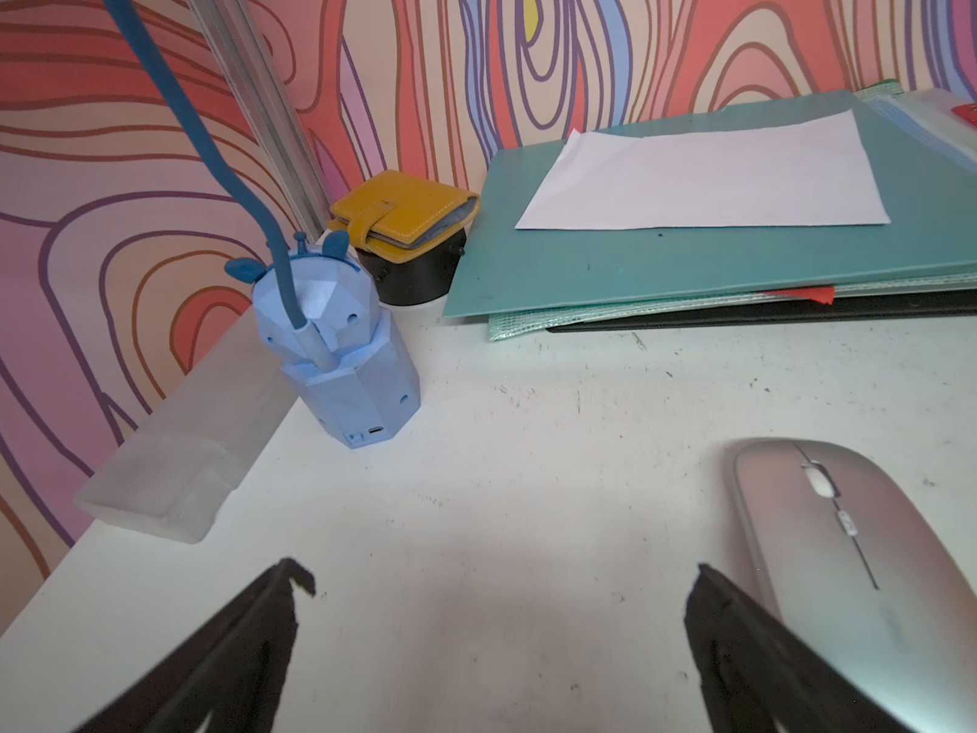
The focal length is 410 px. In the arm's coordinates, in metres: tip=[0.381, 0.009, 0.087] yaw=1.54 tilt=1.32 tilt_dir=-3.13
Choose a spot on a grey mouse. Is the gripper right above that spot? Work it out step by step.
Grey mouse: pixel (863, 584)
Going straight down, the gripper lands at: (529, 684)
Error right in the picture: about 0.111 m
Error up in the picture: about 0.015 m
Picture right, in the arm's axes = (cos(yaw), sin(yaw)) = (cos(1.54), sin(1.54)) = (0.031, 1.000)
Picture up, in the arm's axes = (-sin(yaw), cos(yaw)) = (-1.000, 0.031)
Move = error right * picture right + error up * picture up = 0.111 * (0.031, 1.000) + 0.015 * (-1.000, 0.031) = (-0.012, 0.111) m
Target = tip + move = (0.381, 0.009) + (-0.012, 0.111) = (0.369, 0.120) m
Length of the move = sqrt((-0.012)^2 + 0.111^2) = 0.112 m
Lined up (within 0.02 m)? 0.112 >= 0.02, so no
